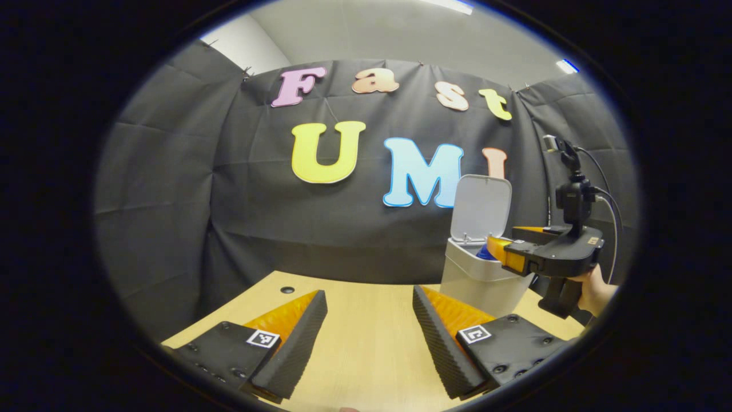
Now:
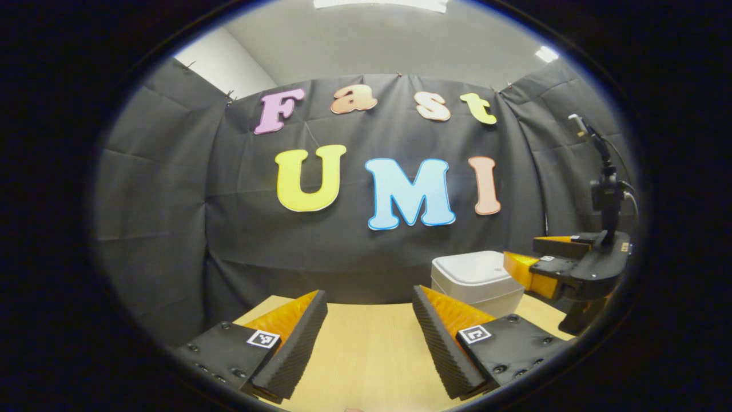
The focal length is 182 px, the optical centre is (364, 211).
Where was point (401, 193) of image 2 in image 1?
[417, 173]
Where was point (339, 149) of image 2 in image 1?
[358, 126]
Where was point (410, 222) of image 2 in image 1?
[424, 201]
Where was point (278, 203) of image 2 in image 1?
[291, 173]
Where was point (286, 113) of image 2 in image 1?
[305, 89]
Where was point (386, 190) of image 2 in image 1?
[403, 169]
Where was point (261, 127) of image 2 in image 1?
[278, 101]
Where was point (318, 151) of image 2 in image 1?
[337, 125]
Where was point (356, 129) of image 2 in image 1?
[376, 109]
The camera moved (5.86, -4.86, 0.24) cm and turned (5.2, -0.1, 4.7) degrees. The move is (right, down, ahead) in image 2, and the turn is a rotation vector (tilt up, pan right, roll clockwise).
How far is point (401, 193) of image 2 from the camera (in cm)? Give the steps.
Match in image 1: (417, 173)
Lens distortion: too large to triangulate
Depth ≈ 76.4 cm
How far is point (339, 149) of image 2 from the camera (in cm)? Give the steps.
Match in image 1: (358, 126)
Lens distortion: too large to triangulate
Depth ≈ 79.2 cm
